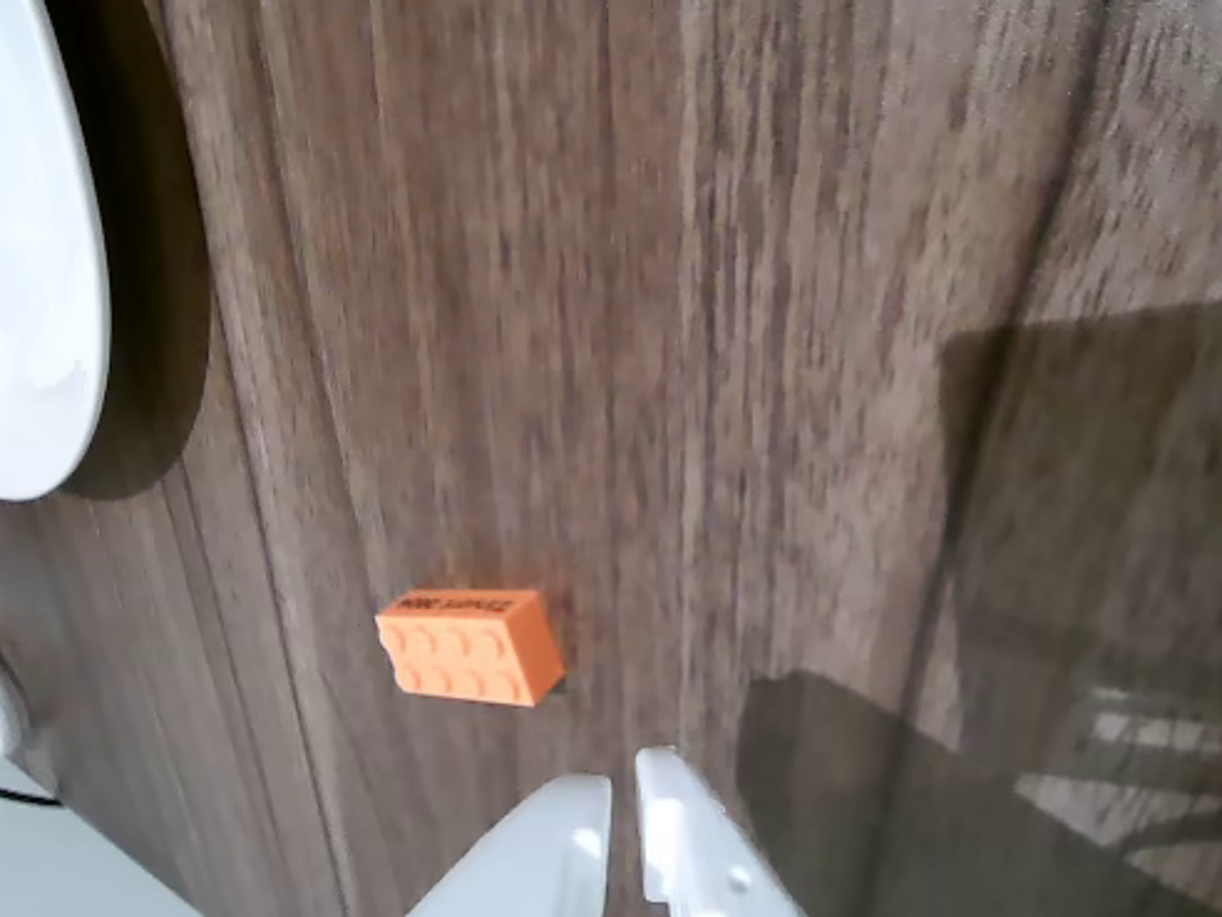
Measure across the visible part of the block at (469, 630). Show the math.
Real span ≈ 2.0 cm
Opposite edges: (469, 590), (469, 699)
Span in the image = 699 - 590 = 109 px
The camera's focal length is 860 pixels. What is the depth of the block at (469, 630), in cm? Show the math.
Distance from the camera = focal length * real span / span in the image = 860 * 2.0 / 109 = 15.8 cm
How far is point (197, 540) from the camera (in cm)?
22.8
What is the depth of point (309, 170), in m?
0.152
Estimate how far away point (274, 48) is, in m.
0.146
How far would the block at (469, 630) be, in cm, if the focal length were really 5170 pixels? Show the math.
Distance from the camera = focal length * real span / span in the image = 5170 * 2.0 / 109 = 94.9 cm
